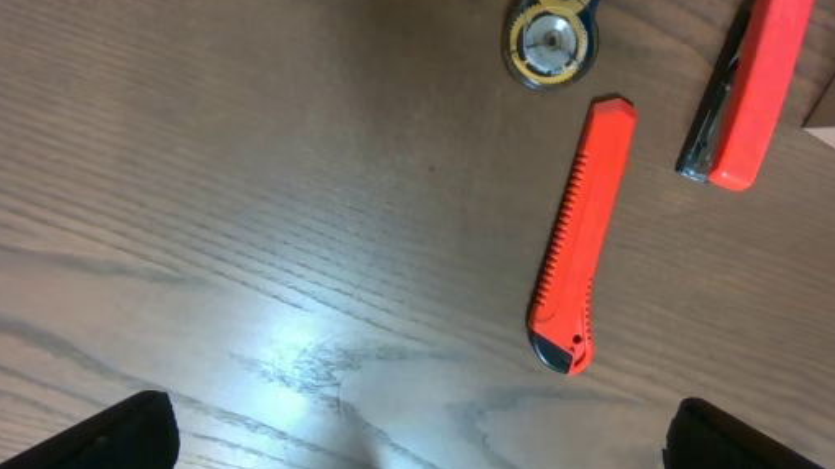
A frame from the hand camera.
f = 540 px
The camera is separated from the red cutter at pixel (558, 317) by 28.3 cm.
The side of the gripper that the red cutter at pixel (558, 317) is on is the right.
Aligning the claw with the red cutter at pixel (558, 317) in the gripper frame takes 7.5 cm right and 9.1 cm down.
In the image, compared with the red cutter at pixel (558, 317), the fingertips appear lower.
